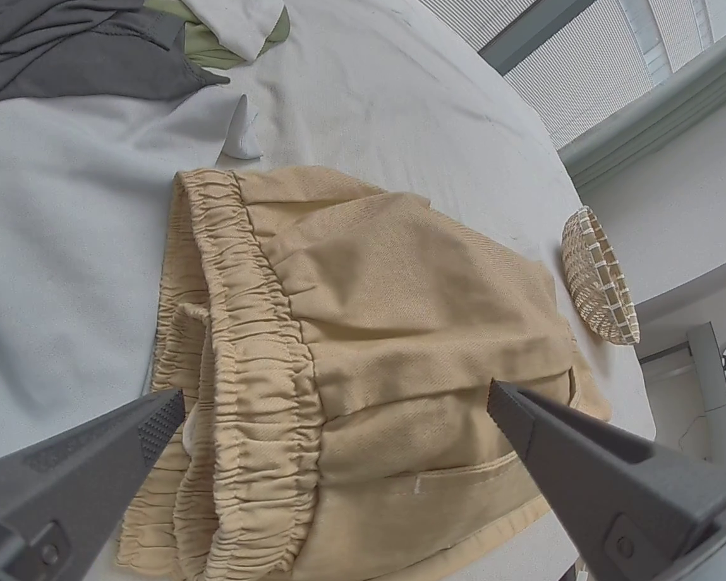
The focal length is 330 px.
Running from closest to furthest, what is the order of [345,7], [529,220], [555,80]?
[345,7] < [529,220] < [555,80]

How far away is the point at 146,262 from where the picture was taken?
5.26 inches

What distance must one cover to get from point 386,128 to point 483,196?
17.8 cm

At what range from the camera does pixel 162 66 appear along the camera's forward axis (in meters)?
0.14

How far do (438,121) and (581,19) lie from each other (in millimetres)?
1254

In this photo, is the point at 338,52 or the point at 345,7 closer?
the point at 338,52

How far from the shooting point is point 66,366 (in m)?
0.10

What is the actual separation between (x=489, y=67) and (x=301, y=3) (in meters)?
1.02

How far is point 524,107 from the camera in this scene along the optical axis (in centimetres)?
116.0

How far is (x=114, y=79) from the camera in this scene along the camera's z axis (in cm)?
12.1

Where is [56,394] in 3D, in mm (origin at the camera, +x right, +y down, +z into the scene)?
(-113, 46, 92)

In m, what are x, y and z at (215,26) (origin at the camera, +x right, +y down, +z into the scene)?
(-0.117, -0.209, 0.192)

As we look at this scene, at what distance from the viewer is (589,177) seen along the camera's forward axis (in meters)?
1.62

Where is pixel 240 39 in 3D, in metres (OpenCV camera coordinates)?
(-0.103, -0.212, 0.215)

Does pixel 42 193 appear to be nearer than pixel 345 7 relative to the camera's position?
Yes

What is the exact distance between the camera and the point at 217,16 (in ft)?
0.64

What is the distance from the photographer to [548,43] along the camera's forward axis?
1.03 metres

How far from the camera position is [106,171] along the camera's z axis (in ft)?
0.39

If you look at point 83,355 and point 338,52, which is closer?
point 83,355

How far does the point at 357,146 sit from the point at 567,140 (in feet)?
6.05

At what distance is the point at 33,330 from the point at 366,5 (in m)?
0.66

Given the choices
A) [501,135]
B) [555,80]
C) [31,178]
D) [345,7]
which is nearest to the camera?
[31,178]

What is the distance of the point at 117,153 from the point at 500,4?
1.53 meters
